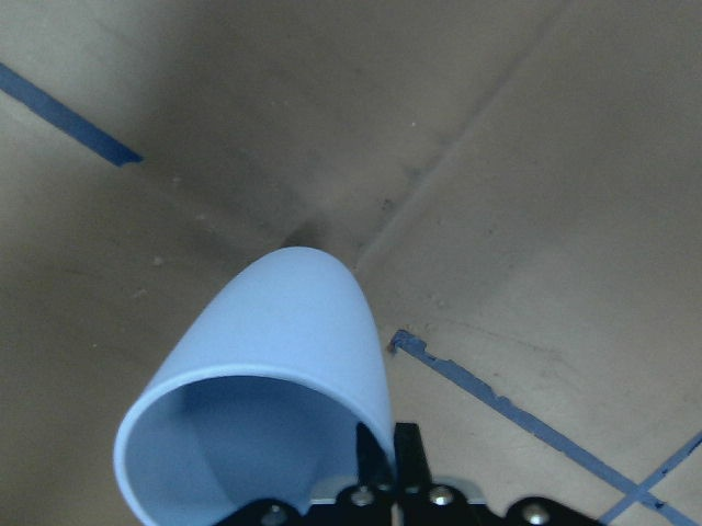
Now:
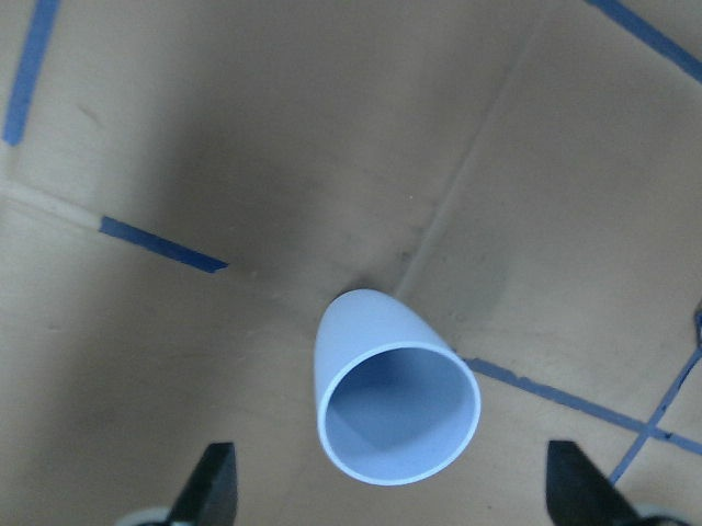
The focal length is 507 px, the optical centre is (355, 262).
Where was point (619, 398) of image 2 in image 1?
[614, 448]
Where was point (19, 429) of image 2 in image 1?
out of view
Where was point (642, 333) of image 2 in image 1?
[665, 376]
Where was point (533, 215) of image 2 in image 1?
[572, 190]
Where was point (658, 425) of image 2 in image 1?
[651, 490]
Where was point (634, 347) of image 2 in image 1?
[651, 392]
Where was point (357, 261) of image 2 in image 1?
[321, 195]
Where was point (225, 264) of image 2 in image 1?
[139, 158]
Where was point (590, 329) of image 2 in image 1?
[603, 356]
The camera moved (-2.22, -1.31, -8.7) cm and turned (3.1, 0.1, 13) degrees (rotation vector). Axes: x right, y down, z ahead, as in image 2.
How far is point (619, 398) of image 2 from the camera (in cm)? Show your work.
Same point in image 1: (614, 448)
Lens distortion: small
With the camera's turn undone = (614, 448) rotated by (-3.1, -0.1, -13) degrees = (657, 415)
Shift in x = 657 - 619 = 38 px
Pixels from centre = 657 - 355 = 302 px
Depth = (focal length · move right - pixels from centre · move ahead) / shift = (507 · (-2.22) - 302 · (-8.7)) / 38 = (-1125.54 - (-2627.4)) / 38 = 1501.86 / 38 = 39.5 cm
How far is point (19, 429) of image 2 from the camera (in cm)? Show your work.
Same point in image 1: out of view, so can't triangulate
Depth by eye ≈ 31.9 cm
